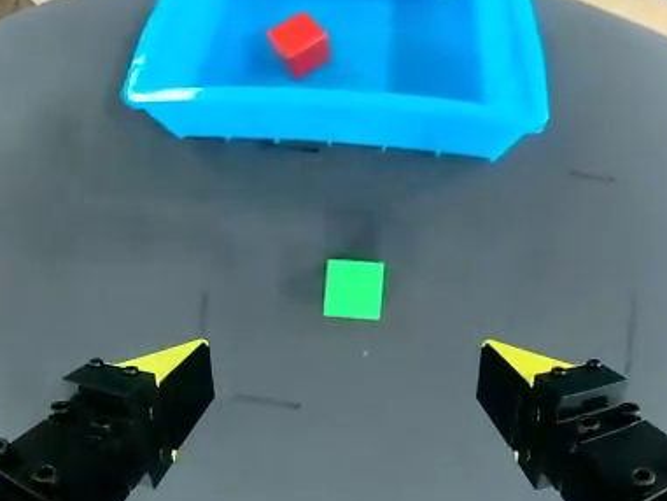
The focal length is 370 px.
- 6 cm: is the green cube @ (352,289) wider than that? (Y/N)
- N
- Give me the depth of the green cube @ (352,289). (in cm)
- about 19.0 cm
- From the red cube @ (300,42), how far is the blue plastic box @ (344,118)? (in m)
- about 0.069 m
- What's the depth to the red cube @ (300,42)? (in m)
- about 0.211 m
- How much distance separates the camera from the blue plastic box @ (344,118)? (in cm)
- about 18.6 cm
